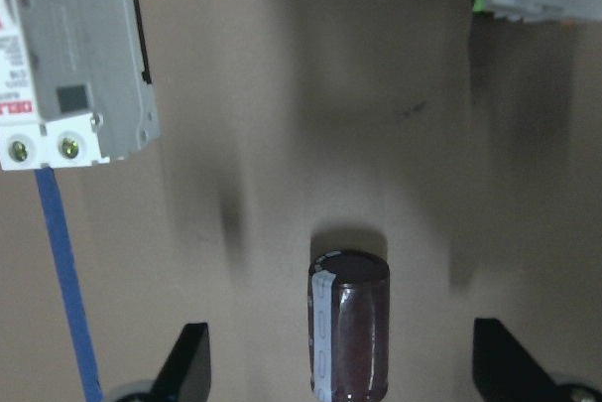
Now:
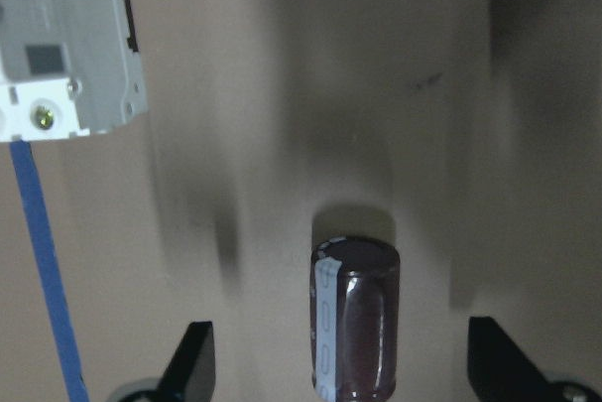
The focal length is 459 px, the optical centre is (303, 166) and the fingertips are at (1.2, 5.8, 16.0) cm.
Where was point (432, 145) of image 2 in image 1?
[419, 166]
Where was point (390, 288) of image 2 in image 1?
[381, 299]
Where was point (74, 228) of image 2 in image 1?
[93, 242]
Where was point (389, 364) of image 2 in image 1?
[381, 368]
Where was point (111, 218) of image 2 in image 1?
[127, 233]
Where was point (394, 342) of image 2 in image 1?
[385, 347]
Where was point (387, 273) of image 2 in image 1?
[378, 285]
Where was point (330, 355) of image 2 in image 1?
[326, 360]
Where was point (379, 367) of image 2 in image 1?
[371, 371]
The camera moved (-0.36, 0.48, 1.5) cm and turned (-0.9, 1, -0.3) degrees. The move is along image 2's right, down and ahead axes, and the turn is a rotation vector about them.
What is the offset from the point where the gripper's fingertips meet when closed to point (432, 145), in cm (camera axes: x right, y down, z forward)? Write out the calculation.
Match in image 1: (419, 166)
Lens distortion: small
With the camera's turn undone = (419, 166) rotated by (0.9, -1, 0.3) degrees = (411, 159)
Disparity in x = 411 - 432 = -21 px
Pixels from centre = 411 - 303 = 108 px
Depth = (focal length * move right - pixels from centre * move ahead) / disparity = (459 * (-0.36) - 108 * 1.5) / (-21) = (-165.24 - 162) / (-21) = -327.24 / (-21) = 15.6 cm
Right of the camera = (x - centre x) * depth / focal length = (432 - 303) * 15.6 / 459 = 4.4 cm
Down from the camera = (y - centre y) * depth / focal length = (145 - 166) * 15.6 / 459 = -0.7 cm
From the fingertips = (right, down, depth) - fingertips = (4.4, -0.7, 15.6) - (1.2, 5.8, 16.0) = (3.2, -6.5, -0.4) cm
Between the fingers? no
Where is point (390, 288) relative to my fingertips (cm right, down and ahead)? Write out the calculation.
Match in image 1: (381, 299)
Lens distortion: small
With the camera's turn undone = (381, 299) rotated by (0.9, -1, 0.3) degrees = (372, 291)
Disparity in x = 372 - 390 = -18 px
Pixels from centre = 372 - 303 = 69 px
Depth = (focal length * move right - pixels from centre * move ahead) / disparity = (459 * (-0.36) - 69 * 1.5) / (-18) = (-165.24 - 103.5) / (-18) = -268.74 / (-18) = 14.9 cm
Right of the camera = (x - centre x) * depth / focal length = (390 - 303) * 14.9 / 459 = 2.8 cm
Down from the camera = (y - centre y) * depth / focal length = (288 - 166) * 14.9 / 459 = 4.0 cm
From the fingertips = (right, down, depth) - fingertips = (2.8, 4.0, 14.9) - (1.2, 5.8, 16.0) = (1.6, -1.8, -1.1) cm
Between the fingers? no
